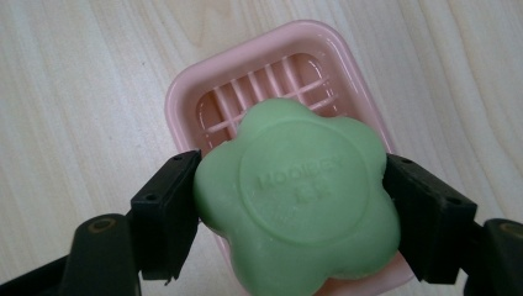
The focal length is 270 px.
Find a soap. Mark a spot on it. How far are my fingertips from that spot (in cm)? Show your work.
Where the fingertips would meet: at (282, 163), depth: about 11.2 cm
Soap: at (292, 200), depth: about 6.9 cm
Ahead = object depth - fingertip depth = 6.9 - 11.2 = -4.3 cm
Right of the fingertips: about -0.1 cm
Down from the fingertips: about 0.7 cm
Straight-line distance = sqrt(ahead^2 + right^2 + down^2) = sqrt((-4.3)^2 + (-0.1)^2 + 0.7^2) = 4.4 cm
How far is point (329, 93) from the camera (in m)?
0.124
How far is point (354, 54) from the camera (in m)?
0.144
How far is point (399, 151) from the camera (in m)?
0.143
